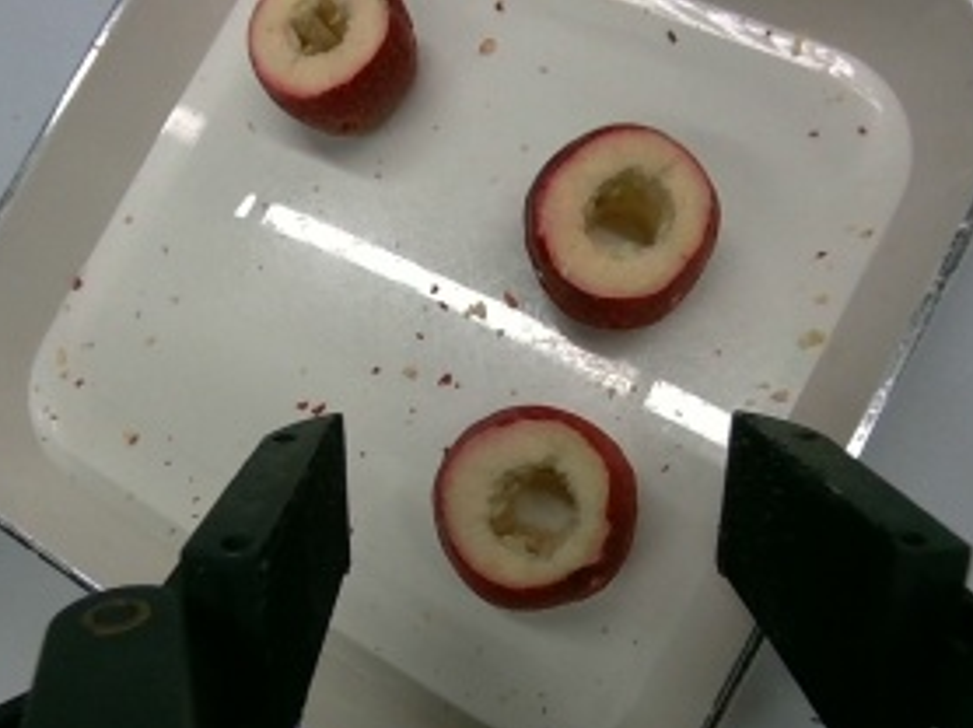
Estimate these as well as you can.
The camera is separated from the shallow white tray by 5.8 inches.
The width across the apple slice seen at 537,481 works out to 1.1 inches.
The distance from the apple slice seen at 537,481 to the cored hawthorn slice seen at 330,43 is 3.4 inches.
